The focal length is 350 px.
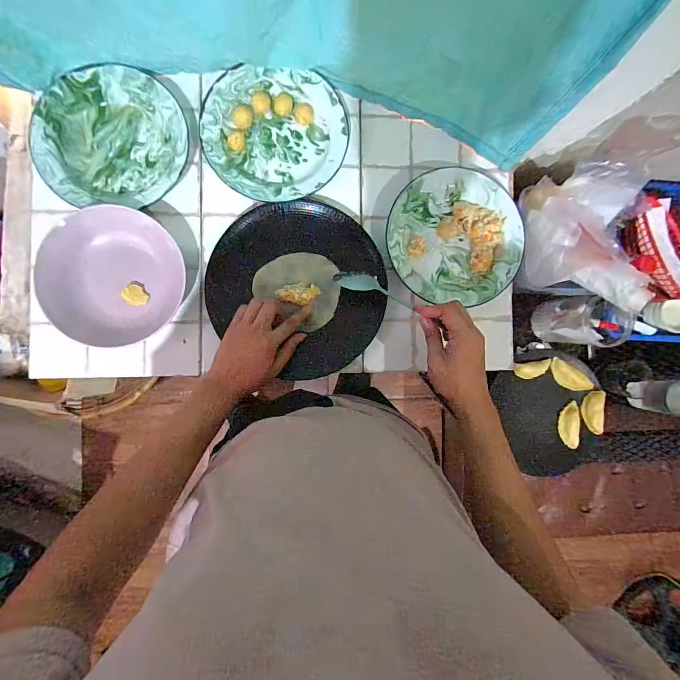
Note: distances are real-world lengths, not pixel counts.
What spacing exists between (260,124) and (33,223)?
0.373m

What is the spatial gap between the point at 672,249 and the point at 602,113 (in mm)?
355

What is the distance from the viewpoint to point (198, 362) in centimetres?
52.8

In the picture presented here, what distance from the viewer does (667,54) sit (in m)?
0.438

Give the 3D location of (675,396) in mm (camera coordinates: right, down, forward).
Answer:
(665, 113, 688)

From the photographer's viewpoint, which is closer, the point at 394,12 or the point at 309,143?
the point at 394,12

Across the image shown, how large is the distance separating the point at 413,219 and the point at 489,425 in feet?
1.085

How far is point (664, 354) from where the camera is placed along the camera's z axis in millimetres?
726

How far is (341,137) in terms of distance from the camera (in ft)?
1.751

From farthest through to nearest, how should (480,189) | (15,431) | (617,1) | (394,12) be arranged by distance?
(15,431) → (480,189) → (394,12) → (617,1)

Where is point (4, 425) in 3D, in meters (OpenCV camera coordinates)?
(-1.179, 0.301, 1.218)

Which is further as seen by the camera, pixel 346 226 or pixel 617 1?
pixel 346 226

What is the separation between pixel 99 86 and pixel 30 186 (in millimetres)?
183

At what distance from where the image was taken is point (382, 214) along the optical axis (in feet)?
1.836

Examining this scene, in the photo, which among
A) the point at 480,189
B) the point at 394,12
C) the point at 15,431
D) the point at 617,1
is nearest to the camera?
the point at 617,1

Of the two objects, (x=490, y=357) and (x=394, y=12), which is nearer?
(x=394, y=12)

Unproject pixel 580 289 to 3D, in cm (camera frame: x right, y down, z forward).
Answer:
(42.5, -9.0, 61.4)

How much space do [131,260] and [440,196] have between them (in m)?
0.482

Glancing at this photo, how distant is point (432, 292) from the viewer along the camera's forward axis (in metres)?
0.539

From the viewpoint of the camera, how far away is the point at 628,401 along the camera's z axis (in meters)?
0.751

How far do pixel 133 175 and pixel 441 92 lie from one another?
1.571 feet

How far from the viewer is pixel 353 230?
53.4 cm

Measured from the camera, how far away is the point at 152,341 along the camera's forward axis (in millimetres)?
527
